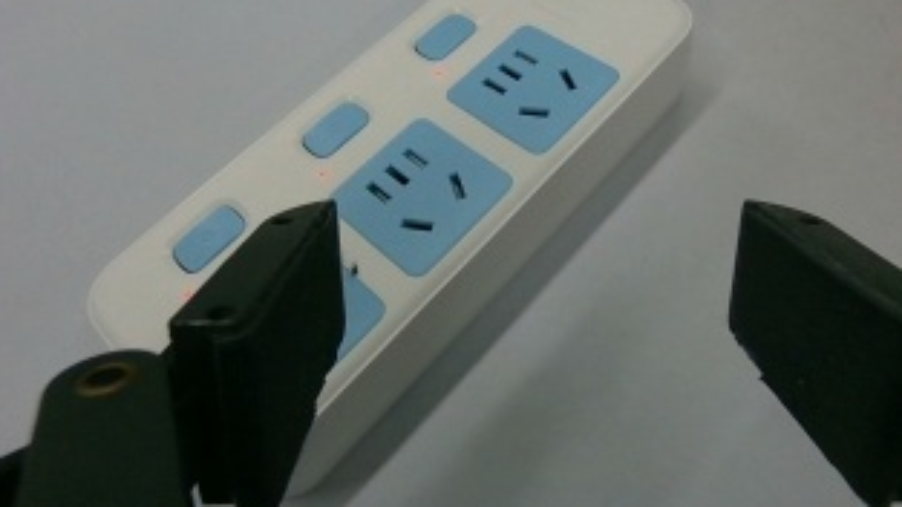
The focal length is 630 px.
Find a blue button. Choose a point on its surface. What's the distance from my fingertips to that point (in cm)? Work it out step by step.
Where the fingertips would meet: pixel (543, 240), depth: about 11.4 cm
Blue button: pixel (211, 234), depth: about 15.3 cm
Ahead = object depth - fingertip depth = 15.3 - 11.4 = 3.9 cm
Right of the fingertips: about -7.8 cm
Down from the fingertips: about 0.1 cm
Straight-line distance = sqrt(ahead^2 + right^2 + down^2) = sqrt(3.9^2 + (-7.8)^2 + 0.1^2) = 8.7 cm
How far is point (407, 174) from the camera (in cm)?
15.6
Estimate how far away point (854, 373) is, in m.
0.073
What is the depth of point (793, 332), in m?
0.083
